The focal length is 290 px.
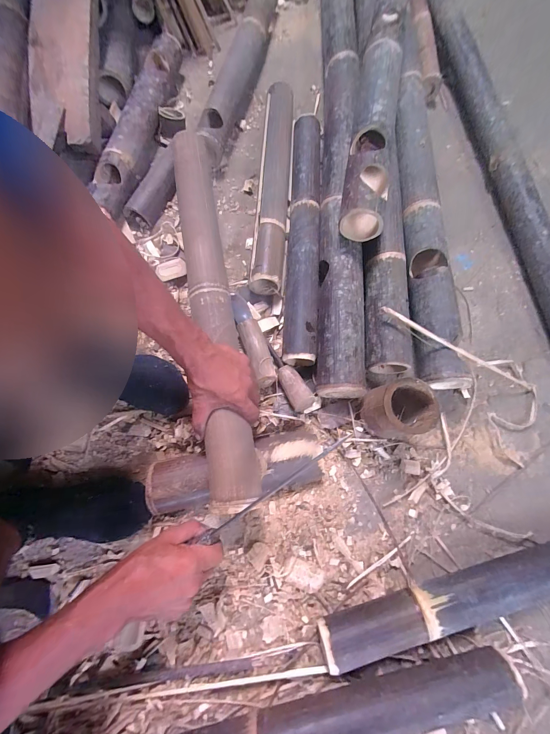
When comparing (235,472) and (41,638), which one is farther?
(235,472)

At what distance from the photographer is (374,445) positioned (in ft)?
1.685

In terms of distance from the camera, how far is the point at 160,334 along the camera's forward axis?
380 mm

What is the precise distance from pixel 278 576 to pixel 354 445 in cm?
23.9

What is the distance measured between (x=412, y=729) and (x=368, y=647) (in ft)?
0.329

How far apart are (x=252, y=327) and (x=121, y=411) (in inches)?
10.97

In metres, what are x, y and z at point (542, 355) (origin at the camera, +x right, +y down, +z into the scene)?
(0.542, -0.024, 0.593)

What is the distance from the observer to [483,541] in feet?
1.628

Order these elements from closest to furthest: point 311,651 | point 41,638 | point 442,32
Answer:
point 41,638 → point 311,651 → point 442,32

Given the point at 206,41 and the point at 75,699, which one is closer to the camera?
the point at 75,699

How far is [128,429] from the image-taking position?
51.6 centimetres

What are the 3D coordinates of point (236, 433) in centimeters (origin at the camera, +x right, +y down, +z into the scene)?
(-5.6, 9.8, 43.2)

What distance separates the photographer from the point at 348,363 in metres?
0.489

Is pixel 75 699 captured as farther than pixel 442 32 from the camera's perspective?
No

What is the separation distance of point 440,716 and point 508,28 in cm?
162.6

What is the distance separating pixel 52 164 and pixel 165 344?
20.8 cm

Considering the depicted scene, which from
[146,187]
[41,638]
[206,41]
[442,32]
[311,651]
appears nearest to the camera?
[41,638]

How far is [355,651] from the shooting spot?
394 mm

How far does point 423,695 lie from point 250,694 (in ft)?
0.783

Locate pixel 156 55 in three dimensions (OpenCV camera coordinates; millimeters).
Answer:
(-283, -747, 704)

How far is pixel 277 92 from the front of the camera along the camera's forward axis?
700mm

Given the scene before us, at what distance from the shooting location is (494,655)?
1.372ft

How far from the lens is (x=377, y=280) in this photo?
1.783ft
